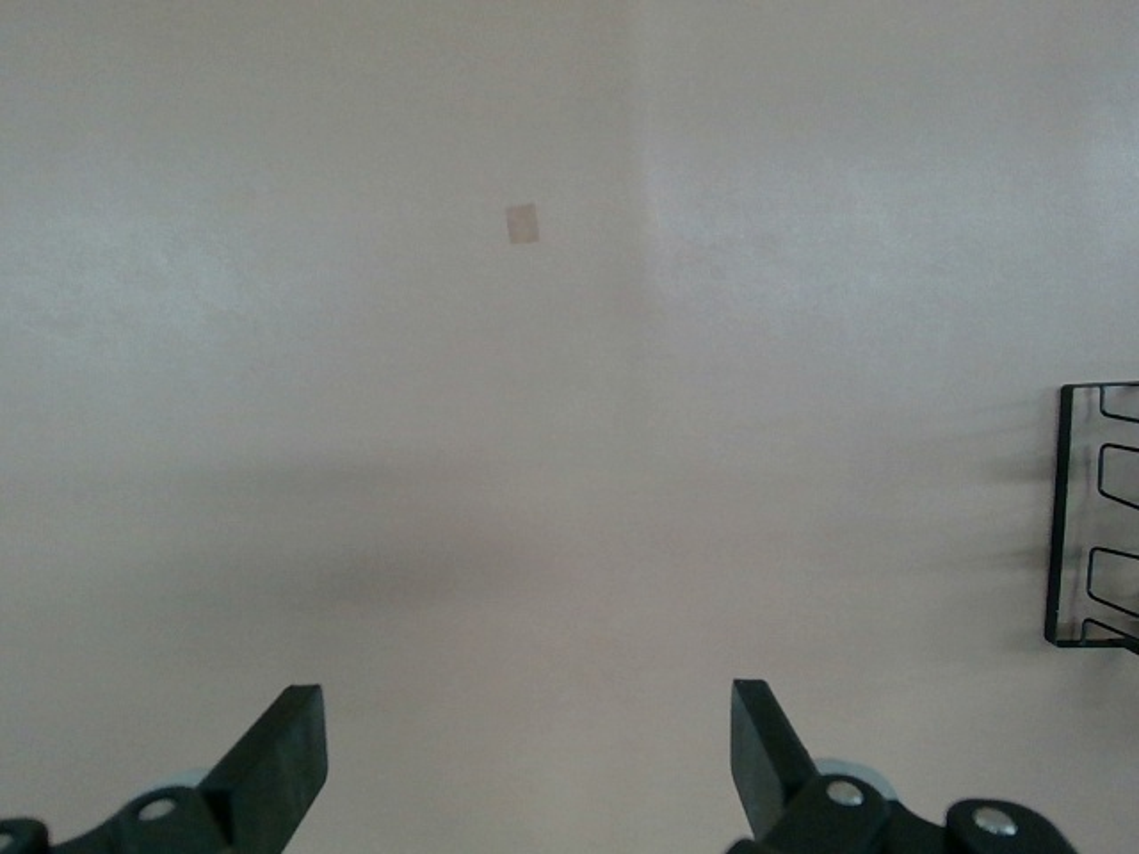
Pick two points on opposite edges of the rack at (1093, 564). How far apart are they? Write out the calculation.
Physical size ≈ 22.8 cm
Edge pixels: (1091, 383), (1091, 646)
Size in pixels = 646 − 383 = 263 px
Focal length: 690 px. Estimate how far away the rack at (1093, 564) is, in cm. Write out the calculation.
Distance from the camera = focal length × physical size / size in pixels = 690 × 22.8 / 263 = 59.8 cm
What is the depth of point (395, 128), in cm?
54.3
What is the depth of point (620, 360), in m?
0.57
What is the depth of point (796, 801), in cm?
10.6
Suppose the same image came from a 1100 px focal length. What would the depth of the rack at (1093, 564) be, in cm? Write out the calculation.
Distance from the camera = focal length × physical size / size in pixels = 1100 × 22.8 / 263 = 95.4 cm
